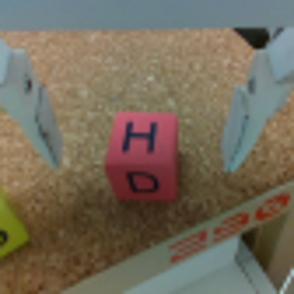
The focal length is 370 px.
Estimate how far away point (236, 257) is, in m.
0.29
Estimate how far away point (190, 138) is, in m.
0.23
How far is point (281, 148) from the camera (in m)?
0.22
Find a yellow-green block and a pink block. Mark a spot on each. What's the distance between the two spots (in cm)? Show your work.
Yellow-green block: at (12, 232), depth ~ 18.7 cm
Pink block: at (141, 162), depth ~ 18.1 cm
Offset across the image ~ 7.4 cm
Depth offset = 18.7 - 18.1 = 0.6 cm
Straight-line distance = sqrt(offset across the image**2 + depth offset**2) = sqrt(7.4**2 + 0.6**2) = 7.4 cm
